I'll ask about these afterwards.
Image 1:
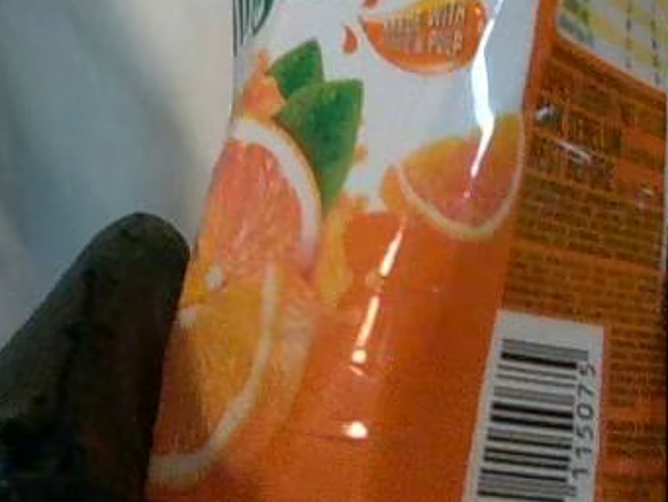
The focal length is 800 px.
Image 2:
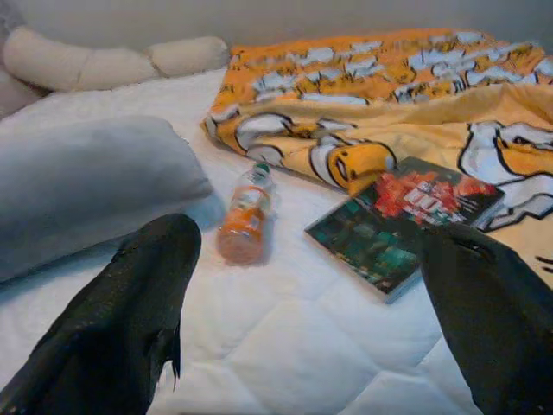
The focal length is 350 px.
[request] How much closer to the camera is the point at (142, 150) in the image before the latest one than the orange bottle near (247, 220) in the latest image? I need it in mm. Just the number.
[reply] 192
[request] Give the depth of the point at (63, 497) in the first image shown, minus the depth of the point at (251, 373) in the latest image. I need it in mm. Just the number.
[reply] -279
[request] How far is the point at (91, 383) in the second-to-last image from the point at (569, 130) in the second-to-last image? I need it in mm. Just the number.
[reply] 47
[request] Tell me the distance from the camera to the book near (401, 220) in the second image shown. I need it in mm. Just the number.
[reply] 419
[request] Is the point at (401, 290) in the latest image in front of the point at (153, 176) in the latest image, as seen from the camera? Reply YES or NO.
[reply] YES.
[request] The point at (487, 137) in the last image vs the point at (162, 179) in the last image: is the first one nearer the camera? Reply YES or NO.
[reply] NO.
